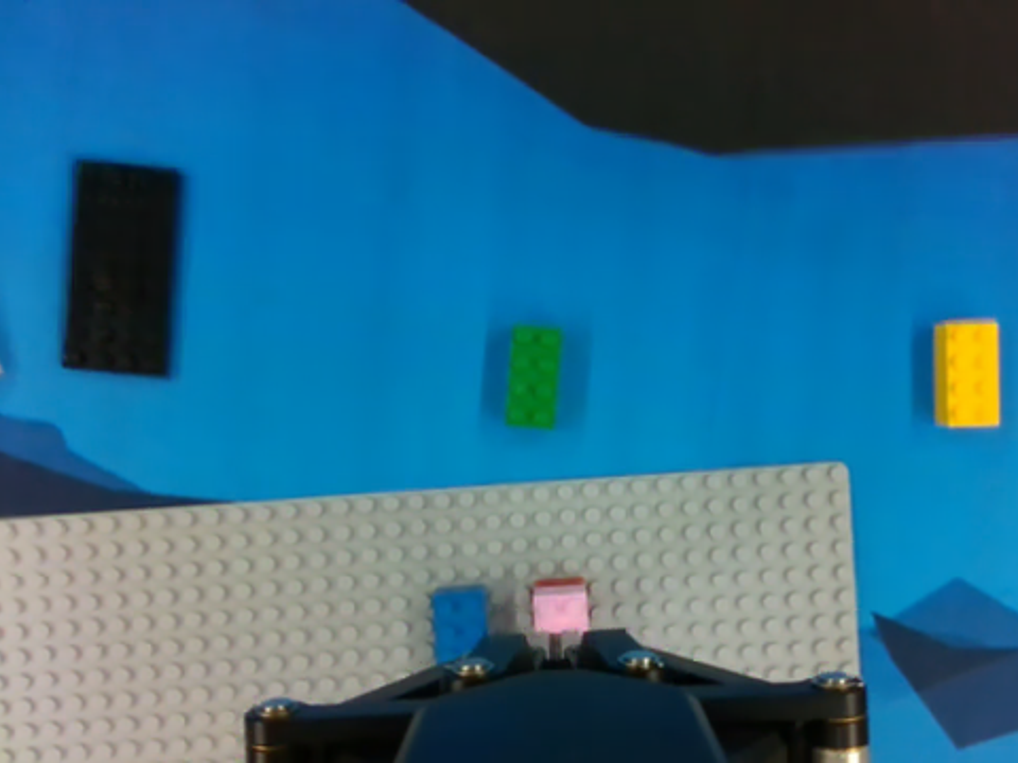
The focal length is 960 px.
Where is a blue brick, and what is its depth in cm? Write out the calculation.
Position in the image: (457, 602)
Edge pixels: (433, 624), (486, 624)
Size in the image = 486 − 433 = 53 px
True size ≈ 1.7 cm
Depth = focal length × true size ÷ size in the image = 960 × 1.7 ÷ 53 = 30.8 cm
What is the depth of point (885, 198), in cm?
31.0
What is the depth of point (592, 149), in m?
0.306
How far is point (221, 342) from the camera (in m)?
0.304
